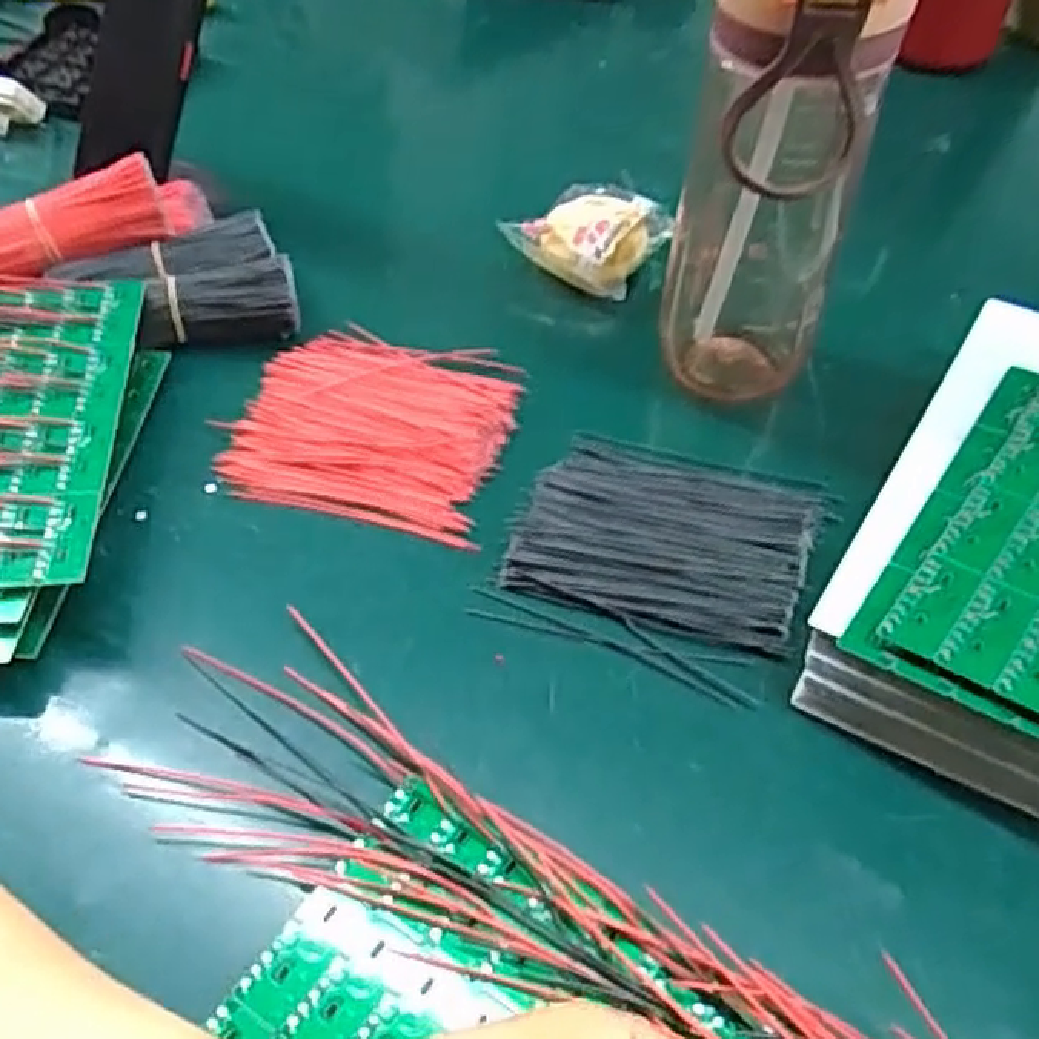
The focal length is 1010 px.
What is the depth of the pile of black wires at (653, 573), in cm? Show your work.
Edge pixels: (520, 510), (801, 610)
True span ≈ 12.9 cm
Span in pixels = √((801 - 520)² + (610 - 510)²) = 298 px
Depth = focal length × true span / span in pixels = 1010 × 12.9 / 298 = 43.7 cm
